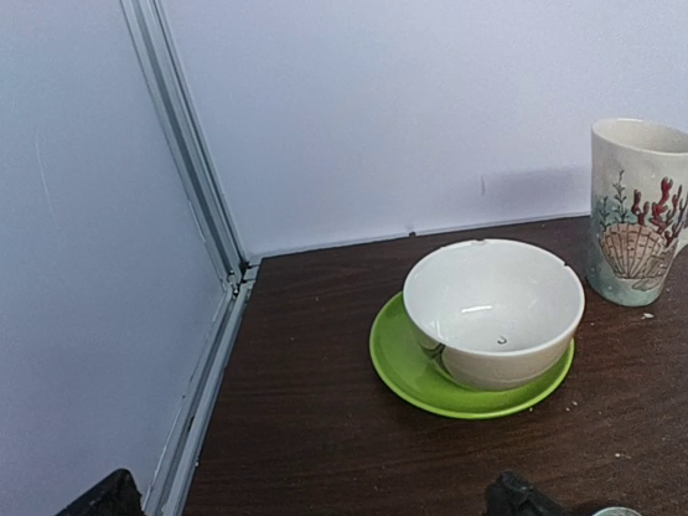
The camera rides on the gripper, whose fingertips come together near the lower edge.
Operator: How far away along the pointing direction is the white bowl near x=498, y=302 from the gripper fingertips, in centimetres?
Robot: 19.6 cm
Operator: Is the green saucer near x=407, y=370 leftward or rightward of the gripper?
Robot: right
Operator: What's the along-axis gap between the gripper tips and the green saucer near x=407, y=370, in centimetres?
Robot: 17.1 cm
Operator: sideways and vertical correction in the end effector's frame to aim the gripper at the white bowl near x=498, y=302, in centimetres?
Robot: right by 13.8 cm; down by 4.5 cm
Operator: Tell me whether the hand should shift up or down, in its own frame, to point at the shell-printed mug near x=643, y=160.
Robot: up
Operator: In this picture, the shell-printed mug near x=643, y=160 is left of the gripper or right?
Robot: right
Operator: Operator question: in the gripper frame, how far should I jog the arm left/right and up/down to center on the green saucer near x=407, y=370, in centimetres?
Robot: right by 6.6 cm; down by 8.5 cm
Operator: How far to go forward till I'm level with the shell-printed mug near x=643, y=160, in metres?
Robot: 0.166 m
